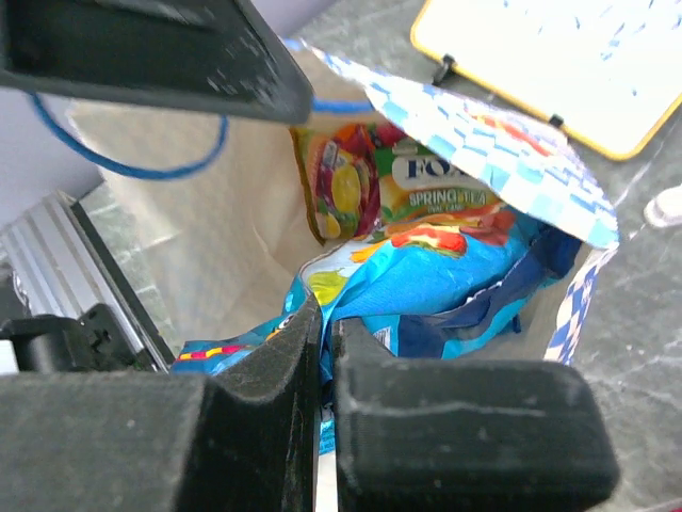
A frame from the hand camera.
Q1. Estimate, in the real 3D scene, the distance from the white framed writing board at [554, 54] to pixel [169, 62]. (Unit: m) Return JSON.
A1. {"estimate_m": 0.466}

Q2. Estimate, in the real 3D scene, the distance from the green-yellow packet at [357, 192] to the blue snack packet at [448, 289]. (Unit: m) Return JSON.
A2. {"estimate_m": 0.297}

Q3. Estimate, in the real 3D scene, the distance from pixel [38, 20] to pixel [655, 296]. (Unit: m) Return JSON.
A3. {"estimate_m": 0.495}

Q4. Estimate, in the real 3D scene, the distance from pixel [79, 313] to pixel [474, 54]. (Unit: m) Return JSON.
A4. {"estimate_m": 0.563}

